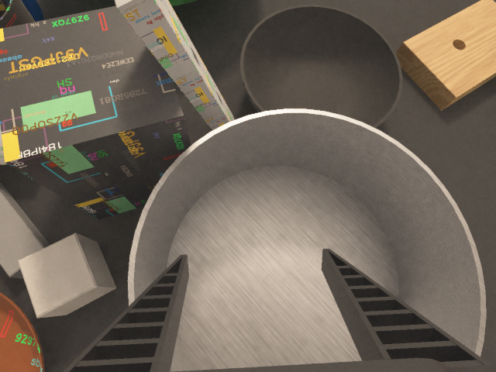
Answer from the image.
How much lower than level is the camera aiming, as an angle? 70 degrees.
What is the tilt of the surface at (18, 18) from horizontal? 89 degrees.
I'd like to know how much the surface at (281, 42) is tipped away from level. 48 degrees.
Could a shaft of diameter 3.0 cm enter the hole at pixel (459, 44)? No.
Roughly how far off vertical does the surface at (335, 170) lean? 1 degree.
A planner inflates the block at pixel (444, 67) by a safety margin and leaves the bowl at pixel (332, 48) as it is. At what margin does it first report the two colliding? 4.4 cm.
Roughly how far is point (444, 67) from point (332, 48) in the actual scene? 12.2 cm.
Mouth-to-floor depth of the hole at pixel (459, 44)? 0.8 cm.
